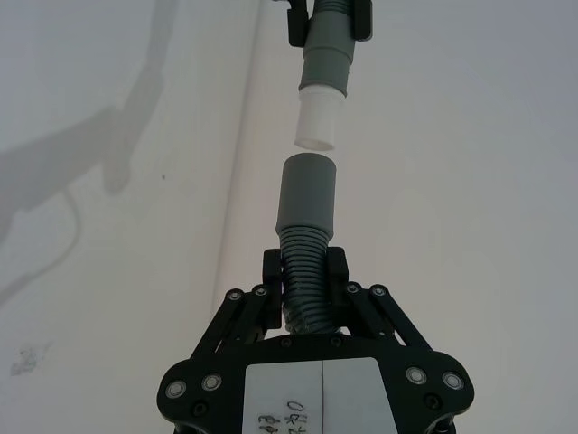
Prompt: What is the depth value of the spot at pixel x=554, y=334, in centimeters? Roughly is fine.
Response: 42 cm

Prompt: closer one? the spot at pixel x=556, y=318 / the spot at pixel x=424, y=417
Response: The spot at pixel x=424, y=417

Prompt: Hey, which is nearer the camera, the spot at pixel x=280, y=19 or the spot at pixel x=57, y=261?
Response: The spot at pixel x=57, y=261

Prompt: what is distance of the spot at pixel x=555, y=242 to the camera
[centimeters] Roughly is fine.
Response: 42 cm

